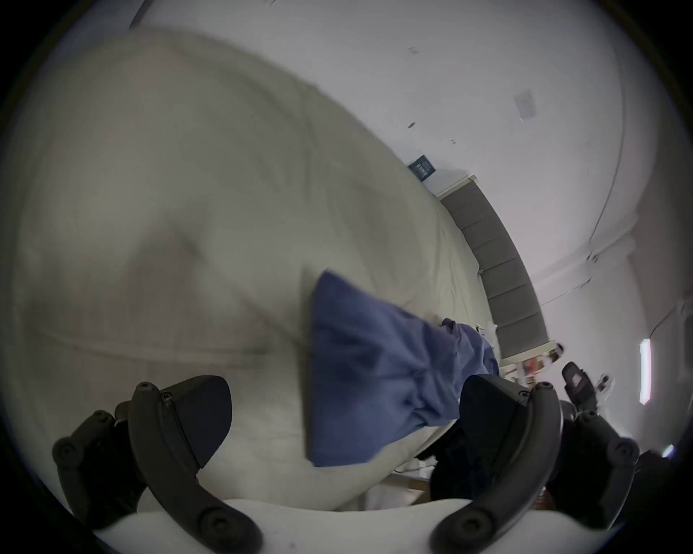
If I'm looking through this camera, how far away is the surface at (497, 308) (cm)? Roughly 88.7 cm from the viewpoint.
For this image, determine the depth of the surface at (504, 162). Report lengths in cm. Roughly 107.1 cm from the viewpoint.
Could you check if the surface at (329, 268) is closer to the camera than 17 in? Yes.
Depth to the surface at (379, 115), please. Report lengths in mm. 838 mm or so.
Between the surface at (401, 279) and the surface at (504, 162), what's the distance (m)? Close to 1.592 m.
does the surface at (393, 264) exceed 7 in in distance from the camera Yes.
